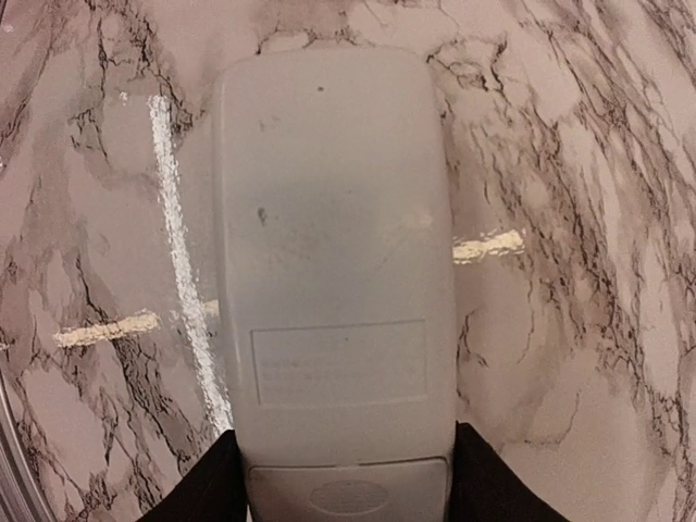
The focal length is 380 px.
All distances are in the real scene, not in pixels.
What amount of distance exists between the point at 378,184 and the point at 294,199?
0.02m

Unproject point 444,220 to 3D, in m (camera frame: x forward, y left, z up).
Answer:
(0.077, -0.022, 0.008)

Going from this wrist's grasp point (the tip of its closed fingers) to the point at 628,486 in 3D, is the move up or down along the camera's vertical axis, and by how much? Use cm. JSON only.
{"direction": "down", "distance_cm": 5.8}

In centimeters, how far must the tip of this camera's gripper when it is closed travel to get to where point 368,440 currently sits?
2.1

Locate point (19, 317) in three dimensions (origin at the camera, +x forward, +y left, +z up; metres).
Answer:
(0.119, 0.138, -0.025)

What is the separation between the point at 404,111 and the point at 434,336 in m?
0.05

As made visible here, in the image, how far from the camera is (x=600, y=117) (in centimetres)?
12.6

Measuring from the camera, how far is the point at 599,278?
4.82 inches

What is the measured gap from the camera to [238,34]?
12.5 cm

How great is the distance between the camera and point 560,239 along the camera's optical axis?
0.12 metres

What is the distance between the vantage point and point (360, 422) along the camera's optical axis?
0.08m

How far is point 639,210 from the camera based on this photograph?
0.12 m

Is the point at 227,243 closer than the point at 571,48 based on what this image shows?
Yes

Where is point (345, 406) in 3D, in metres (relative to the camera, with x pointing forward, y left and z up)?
(0.077, -0.001, -0.032)

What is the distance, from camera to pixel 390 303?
0.08 metres

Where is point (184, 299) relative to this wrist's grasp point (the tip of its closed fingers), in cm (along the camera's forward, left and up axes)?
(2.7, 5.5, 3.7)

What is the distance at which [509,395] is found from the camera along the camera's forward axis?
4.74 inches

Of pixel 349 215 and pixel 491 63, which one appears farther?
pixel 491 63

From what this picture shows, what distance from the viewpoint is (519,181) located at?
12.4 cm

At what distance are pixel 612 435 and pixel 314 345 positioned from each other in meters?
0.14

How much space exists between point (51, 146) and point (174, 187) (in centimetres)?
6.9

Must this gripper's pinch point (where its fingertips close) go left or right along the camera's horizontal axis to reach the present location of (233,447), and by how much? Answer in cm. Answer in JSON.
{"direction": "left", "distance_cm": 2.8}

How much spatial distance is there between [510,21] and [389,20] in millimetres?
54

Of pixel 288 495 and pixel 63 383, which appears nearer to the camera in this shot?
pixel 288 495

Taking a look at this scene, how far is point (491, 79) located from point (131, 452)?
20.2 centimetres
